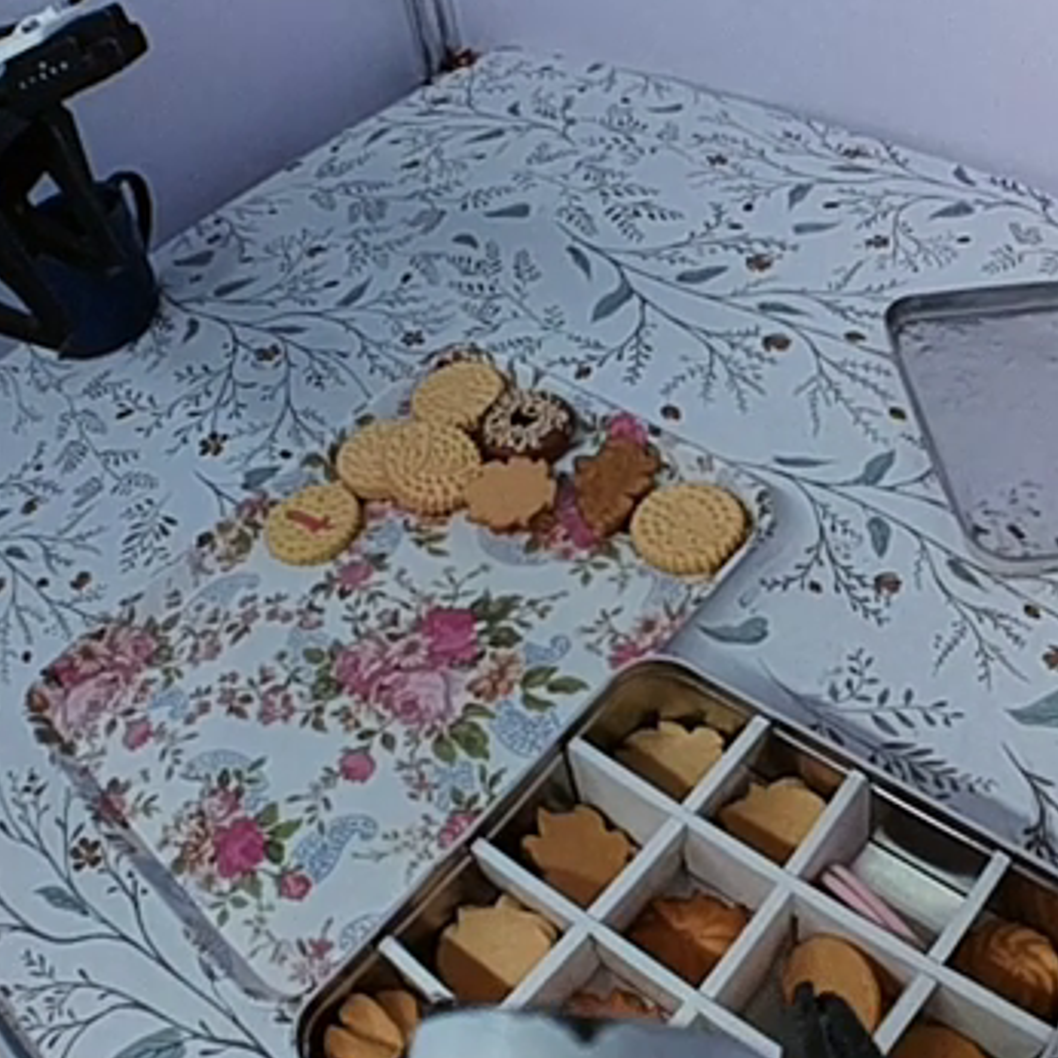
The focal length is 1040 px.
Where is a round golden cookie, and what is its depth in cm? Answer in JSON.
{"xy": [429, 457], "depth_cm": 47.4}
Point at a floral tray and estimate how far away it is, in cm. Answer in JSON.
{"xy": [295, 732], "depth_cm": 40.1}
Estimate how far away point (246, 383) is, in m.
0.567
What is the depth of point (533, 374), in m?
0.515
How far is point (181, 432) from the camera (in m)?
0.544
